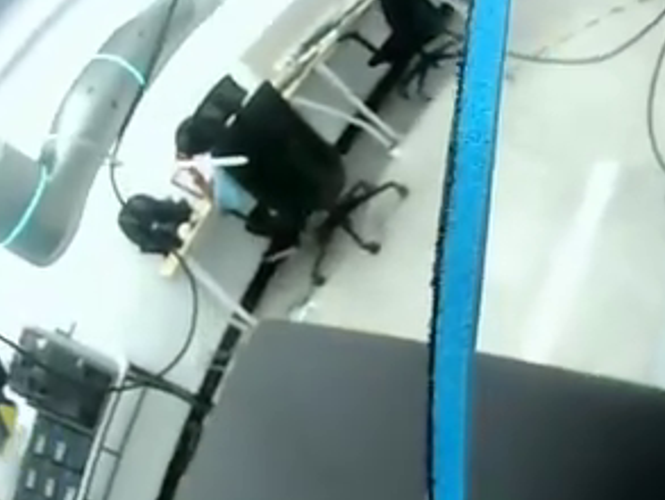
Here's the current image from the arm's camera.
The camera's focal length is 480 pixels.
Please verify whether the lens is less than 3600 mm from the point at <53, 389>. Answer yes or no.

yes

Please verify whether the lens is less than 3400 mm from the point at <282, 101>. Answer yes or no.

yes

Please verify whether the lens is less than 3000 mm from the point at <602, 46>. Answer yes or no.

yes

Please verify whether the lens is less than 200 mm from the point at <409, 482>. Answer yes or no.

no

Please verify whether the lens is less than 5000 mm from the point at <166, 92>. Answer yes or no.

yes

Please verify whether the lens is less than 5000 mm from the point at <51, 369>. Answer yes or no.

yes

